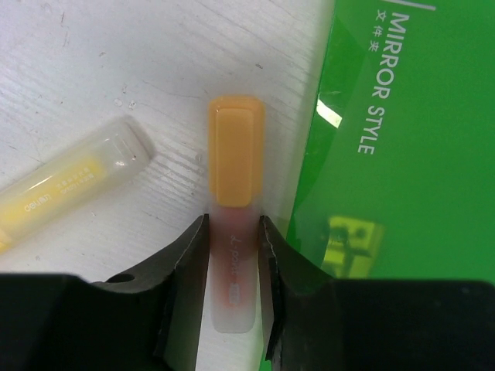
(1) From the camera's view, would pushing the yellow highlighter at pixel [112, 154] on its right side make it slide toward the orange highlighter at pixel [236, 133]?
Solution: No.
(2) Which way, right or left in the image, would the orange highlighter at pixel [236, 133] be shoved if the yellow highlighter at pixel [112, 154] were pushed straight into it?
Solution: Right.
